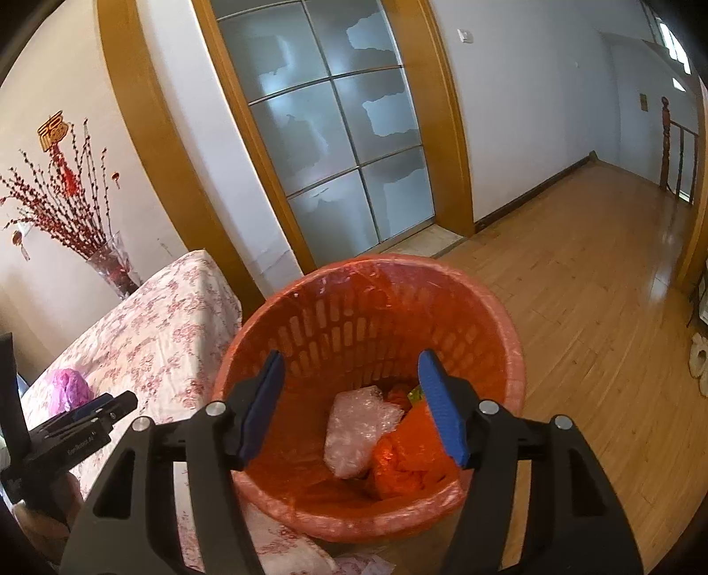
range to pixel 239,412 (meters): 0.075
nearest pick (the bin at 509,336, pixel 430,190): bin at 509,336
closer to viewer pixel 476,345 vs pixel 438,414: pixel 438,414
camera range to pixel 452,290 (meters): 0.262
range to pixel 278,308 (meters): 0.309
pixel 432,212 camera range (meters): 1.737
